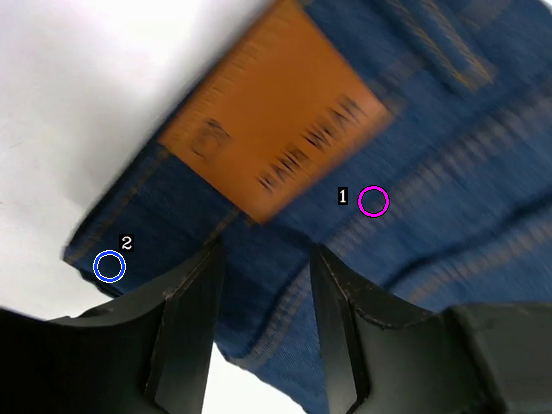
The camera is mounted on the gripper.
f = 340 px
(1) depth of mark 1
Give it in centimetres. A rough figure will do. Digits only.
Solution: 16
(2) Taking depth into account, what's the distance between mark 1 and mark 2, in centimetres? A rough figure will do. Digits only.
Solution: 13
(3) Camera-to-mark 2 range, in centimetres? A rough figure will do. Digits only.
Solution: 16
